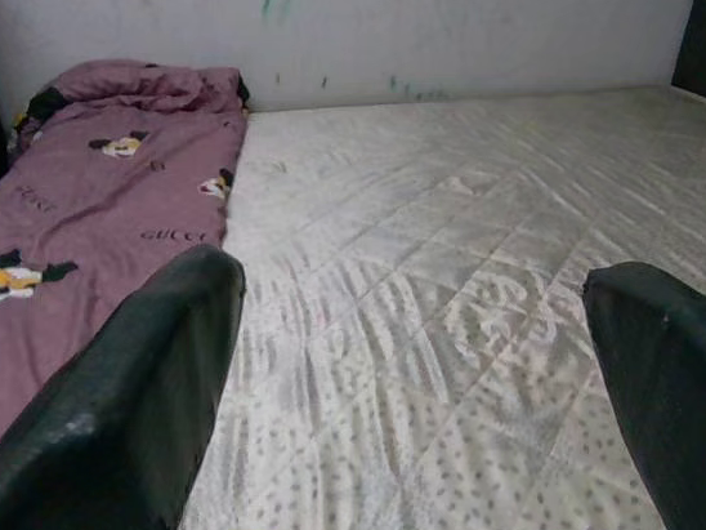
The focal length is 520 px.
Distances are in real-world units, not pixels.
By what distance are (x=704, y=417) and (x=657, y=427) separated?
1.2 centimetres

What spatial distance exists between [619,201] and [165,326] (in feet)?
3.127

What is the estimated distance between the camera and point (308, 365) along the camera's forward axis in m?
0.577

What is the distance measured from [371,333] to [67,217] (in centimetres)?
53.9

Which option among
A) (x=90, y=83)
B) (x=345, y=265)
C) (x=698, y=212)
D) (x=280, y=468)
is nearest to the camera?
(x=280, y=468)

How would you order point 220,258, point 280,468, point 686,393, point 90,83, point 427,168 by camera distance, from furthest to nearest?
point 90,83, point 427,168, point 280,468, point 220,258, point 686,393

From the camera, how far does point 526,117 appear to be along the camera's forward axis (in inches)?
50.30

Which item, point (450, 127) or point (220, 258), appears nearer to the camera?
point (220, 258)

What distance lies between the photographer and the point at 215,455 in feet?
1.577

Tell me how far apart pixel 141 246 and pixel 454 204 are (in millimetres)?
499

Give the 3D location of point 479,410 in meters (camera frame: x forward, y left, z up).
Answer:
(0.515, -0.125, -0.143)

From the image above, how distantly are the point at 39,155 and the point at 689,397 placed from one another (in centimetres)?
120.2

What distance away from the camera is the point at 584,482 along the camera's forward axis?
0.444 metres

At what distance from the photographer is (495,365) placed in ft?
1.859

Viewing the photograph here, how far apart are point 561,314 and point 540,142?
2.020 ft

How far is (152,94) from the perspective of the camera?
48.12 inches

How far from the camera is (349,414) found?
519mm

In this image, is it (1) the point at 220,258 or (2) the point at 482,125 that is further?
(2) the point at 482,125

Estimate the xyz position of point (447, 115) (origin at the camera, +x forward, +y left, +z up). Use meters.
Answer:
(1.296, -0.237, 0.375)

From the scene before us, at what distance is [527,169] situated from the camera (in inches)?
39.64

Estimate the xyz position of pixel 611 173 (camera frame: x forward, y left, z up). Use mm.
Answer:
(983, -497, 176)

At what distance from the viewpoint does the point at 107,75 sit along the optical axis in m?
1.207

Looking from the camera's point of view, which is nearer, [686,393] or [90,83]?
[686,393]
